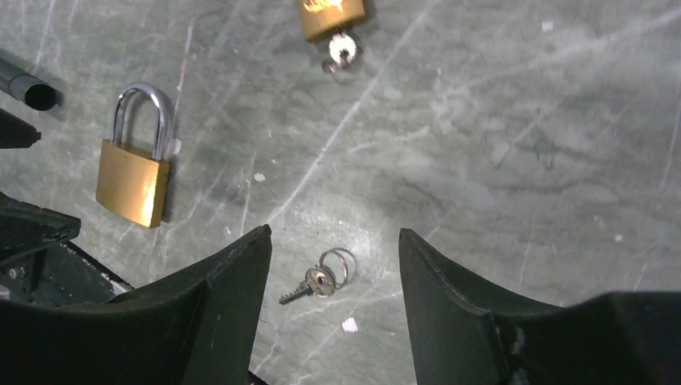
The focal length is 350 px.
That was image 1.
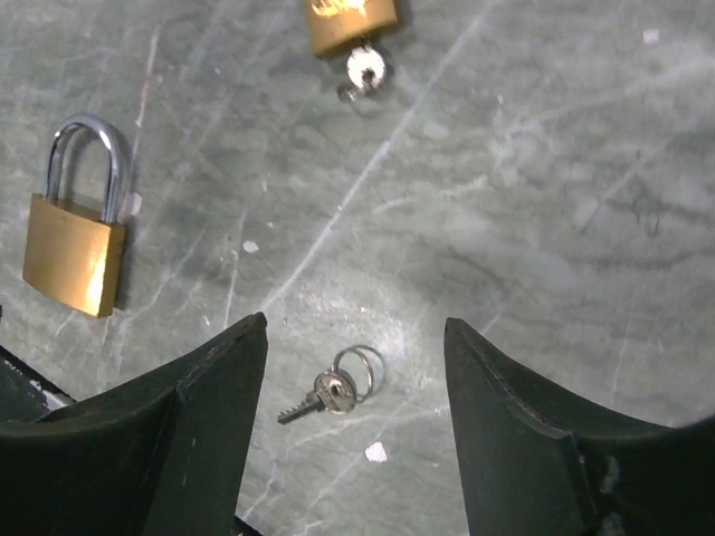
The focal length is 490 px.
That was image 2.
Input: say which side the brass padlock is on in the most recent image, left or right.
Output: left
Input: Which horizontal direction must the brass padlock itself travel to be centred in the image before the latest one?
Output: right
